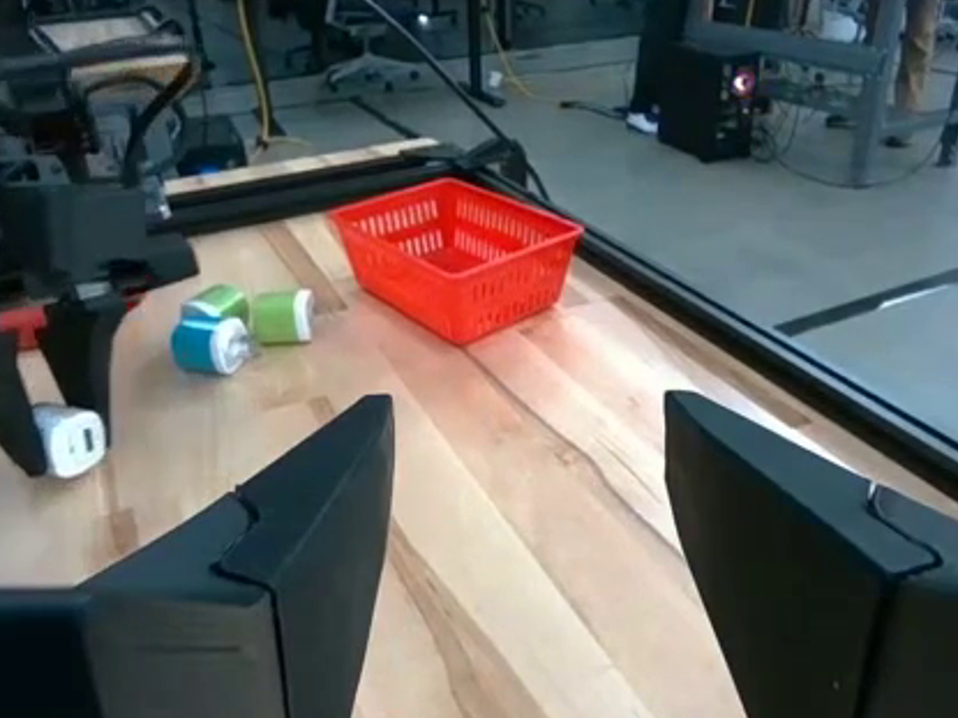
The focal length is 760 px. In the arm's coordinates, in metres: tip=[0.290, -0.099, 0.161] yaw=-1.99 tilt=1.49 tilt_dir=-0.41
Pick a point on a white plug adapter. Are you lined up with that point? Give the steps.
White plug adapter: pixel (75, 437)
Where the gripper would land if lowered straight down: below the picture
Offset right in the picture ≈ -0.214 m
Offset up in the picture ≈ 0.208 m
Picture right, in the arm's axes = (cos(yaw), sin(yaw)) = (cos(-1.99), sin(-1.99)) = (-0.407, -0.913)
Picture up, in the arm's axes = (-sin(yaw), cos(yaw)) = (0.913, -0.407)
Move = offset right × picture right + offset up × picture up = -0.214 × (-0.407, -0.913) + 0.208 × (0.913, -0.407) = (0.277, 0.111) m
Goal = tip + move = (0.290, -0.099) + (0.277, 0.111) = (0.567, 0.012) m
Distance to move = √(0.277² + 0.111²) = 0.298 m
Lined up (within 0.02 m)? 0.298 ≥ 0.02, so no
